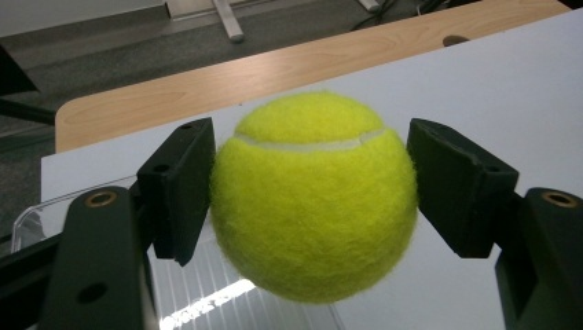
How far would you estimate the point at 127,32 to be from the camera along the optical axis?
145.5cm

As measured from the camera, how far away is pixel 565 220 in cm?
6.3

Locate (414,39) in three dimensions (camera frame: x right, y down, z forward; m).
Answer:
(0.187, -0.191, 0.451)

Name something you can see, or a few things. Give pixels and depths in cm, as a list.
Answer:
- tray [200, 297]: 22.6 cm

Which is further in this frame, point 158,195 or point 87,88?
point 87,88

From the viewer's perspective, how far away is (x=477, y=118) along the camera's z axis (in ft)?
1.10

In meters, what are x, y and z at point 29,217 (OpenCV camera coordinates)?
(-0.162, 0.033, 0.183)

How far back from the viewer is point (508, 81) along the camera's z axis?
373 mm

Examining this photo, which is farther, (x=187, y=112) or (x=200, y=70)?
(x=200, y=70)

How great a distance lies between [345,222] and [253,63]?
0.38 metres

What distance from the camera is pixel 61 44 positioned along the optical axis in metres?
1.38

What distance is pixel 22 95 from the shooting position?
1202mm

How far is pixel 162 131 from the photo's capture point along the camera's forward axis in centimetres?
30.9

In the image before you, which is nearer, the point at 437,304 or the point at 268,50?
the point at 437,304

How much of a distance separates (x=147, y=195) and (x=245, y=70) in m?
0.35

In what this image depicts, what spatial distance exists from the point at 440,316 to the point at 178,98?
352mm

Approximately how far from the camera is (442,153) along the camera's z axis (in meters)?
0.09

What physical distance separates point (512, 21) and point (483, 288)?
0.47 m
